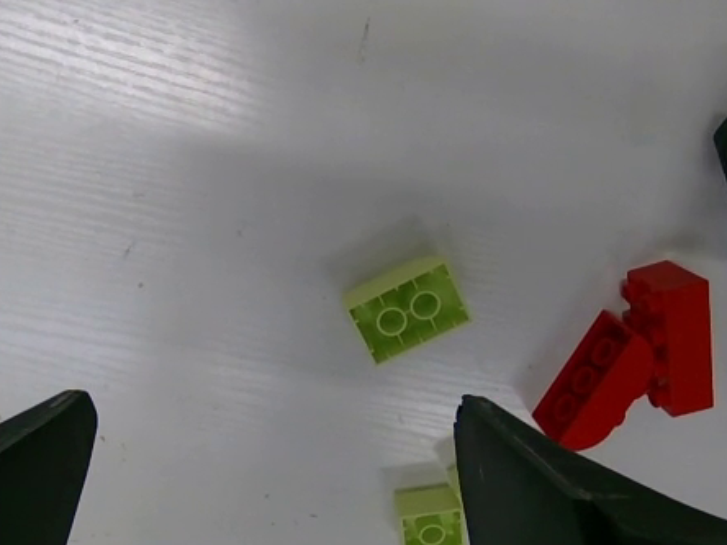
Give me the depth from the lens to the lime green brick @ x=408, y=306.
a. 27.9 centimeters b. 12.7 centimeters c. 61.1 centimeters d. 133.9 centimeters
a
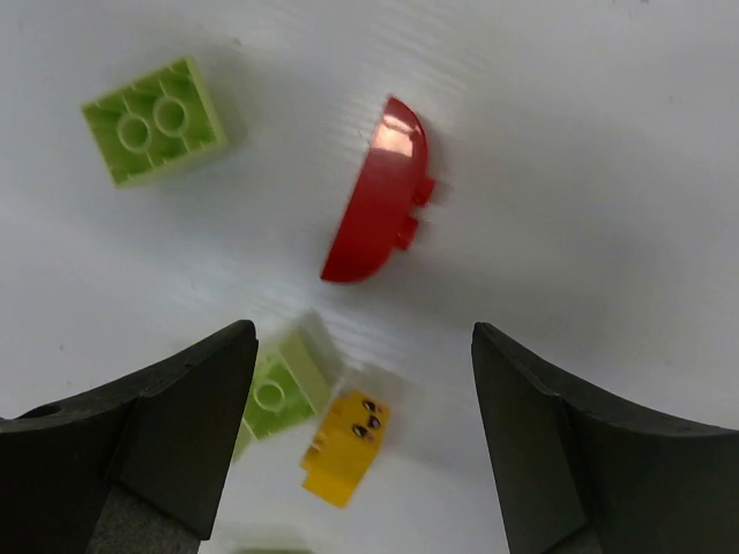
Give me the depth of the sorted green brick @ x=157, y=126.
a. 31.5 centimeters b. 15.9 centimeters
b
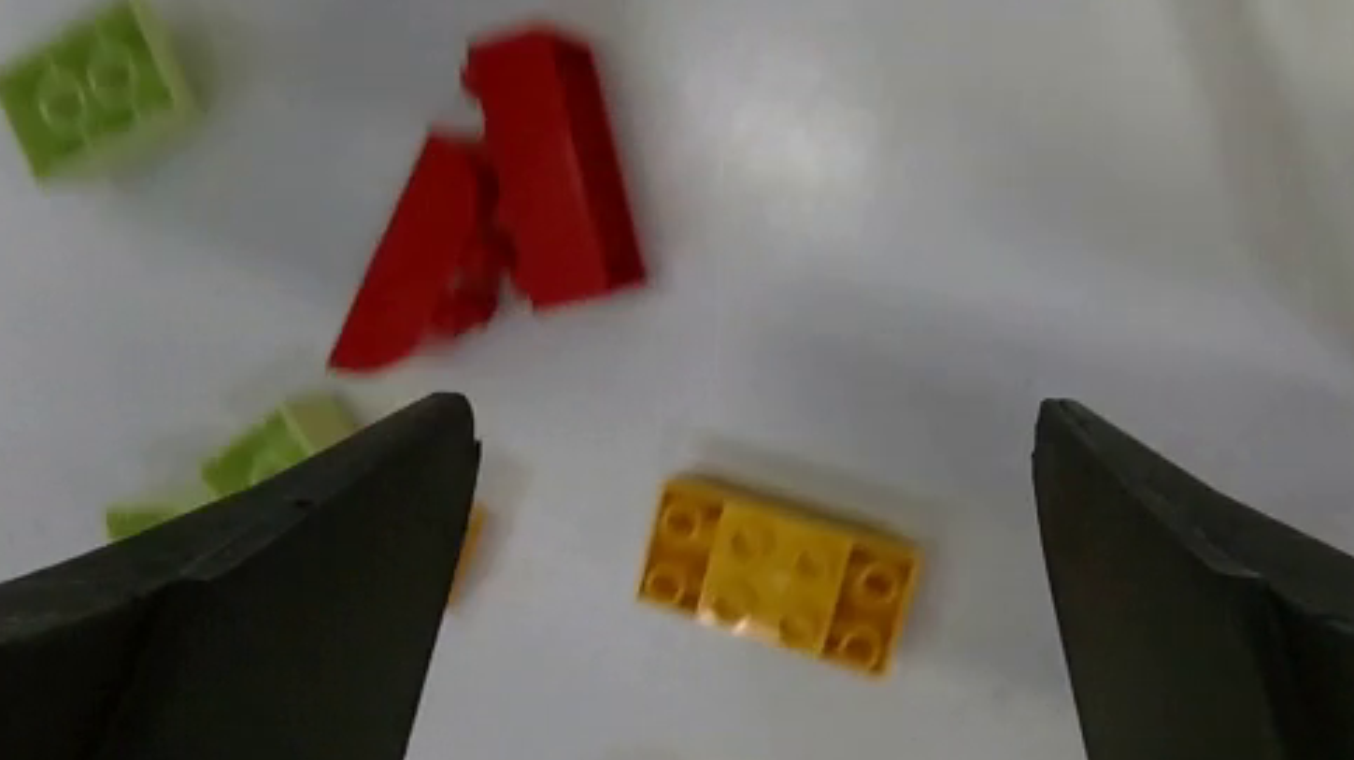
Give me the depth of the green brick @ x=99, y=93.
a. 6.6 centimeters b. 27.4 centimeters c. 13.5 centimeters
b
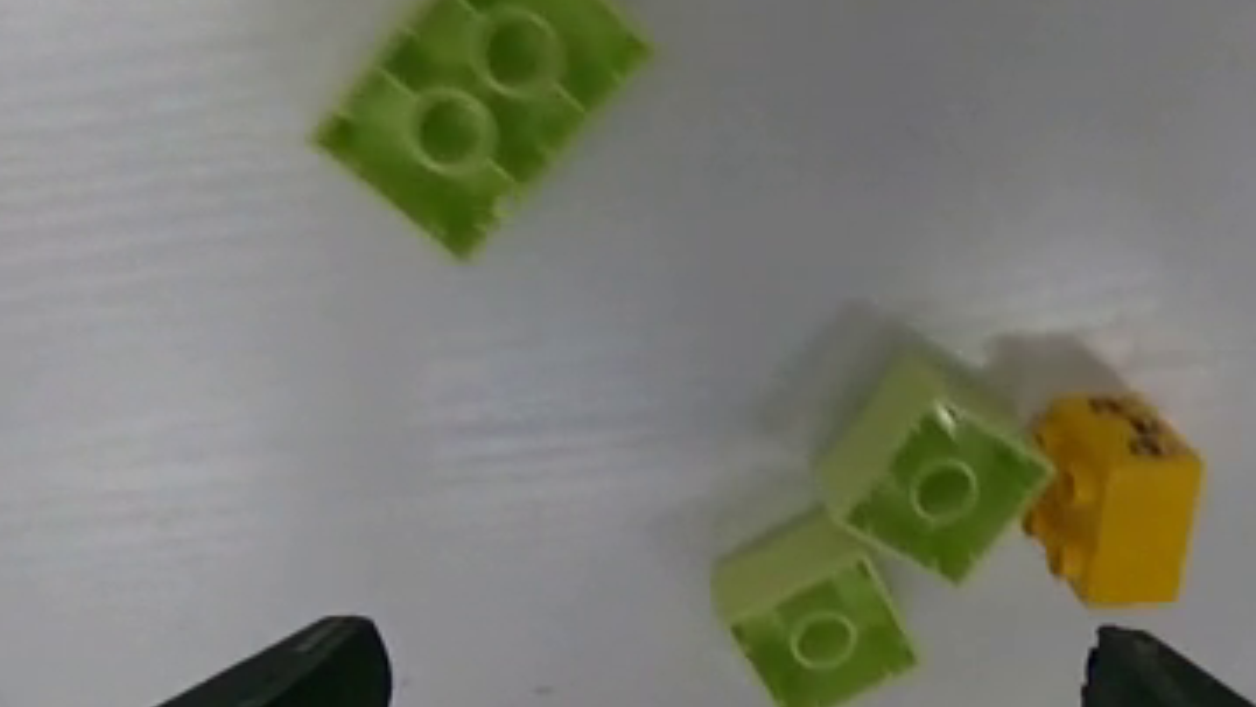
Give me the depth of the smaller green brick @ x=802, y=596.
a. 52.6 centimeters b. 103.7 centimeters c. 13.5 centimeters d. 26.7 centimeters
d
